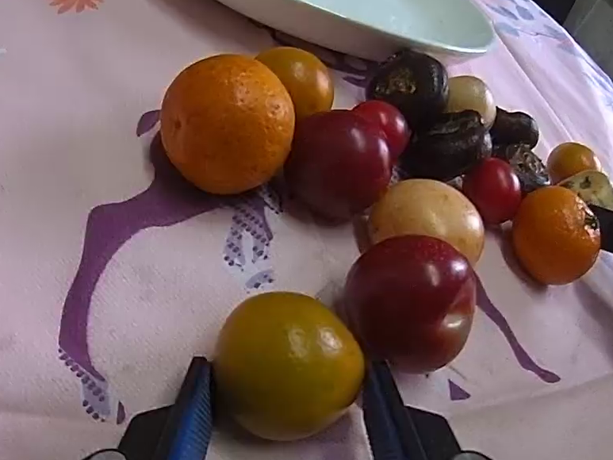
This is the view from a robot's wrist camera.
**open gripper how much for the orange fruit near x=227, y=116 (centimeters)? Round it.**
4 centimeters

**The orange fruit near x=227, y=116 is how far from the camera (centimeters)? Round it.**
14 centimeters

